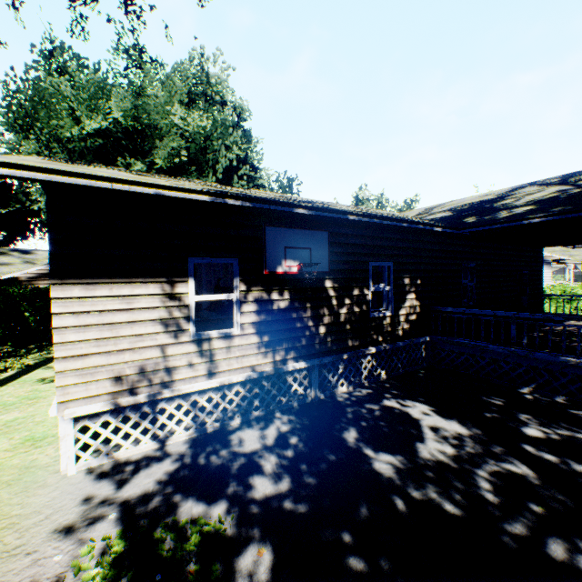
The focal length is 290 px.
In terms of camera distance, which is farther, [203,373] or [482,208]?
[482,208]

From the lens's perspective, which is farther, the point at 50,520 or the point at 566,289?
the point at 566,289

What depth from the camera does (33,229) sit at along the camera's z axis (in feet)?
143

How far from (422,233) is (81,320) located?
9202mm

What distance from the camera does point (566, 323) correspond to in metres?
12.4

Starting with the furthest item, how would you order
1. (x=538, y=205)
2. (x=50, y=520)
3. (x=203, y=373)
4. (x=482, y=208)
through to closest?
(x=482, y=208) → (x=538, y=205) → (x=203, y=373) → (x=50, y=520)

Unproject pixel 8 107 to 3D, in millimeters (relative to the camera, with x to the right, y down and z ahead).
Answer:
(-16799, -10901, 17312)

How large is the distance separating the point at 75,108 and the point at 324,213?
24057 millimetres

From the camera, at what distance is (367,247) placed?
27.1ft

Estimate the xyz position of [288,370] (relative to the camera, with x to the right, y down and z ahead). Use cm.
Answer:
(-5, 192, 702)

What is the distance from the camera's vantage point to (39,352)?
13227 mm

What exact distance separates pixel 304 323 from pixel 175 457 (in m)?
3.77

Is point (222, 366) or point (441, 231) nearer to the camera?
point (222, 366)

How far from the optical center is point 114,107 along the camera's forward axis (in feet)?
66.6

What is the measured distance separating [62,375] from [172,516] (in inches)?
109

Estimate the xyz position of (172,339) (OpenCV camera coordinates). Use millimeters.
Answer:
(-2248, 921, 5512)

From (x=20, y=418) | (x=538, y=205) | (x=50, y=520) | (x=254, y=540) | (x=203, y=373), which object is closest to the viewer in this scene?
(x=254, y=540)

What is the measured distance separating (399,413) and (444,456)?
5.32 feet

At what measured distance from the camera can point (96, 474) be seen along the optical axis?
473 centimetres

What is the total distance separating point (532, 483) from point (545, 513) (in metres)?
0.62

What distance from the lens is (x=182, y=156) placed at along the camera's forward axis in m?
23.0

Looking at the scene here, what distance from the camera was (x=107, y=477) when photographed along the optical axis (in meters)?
4.63

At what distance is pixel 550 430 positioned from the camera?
5781 mm
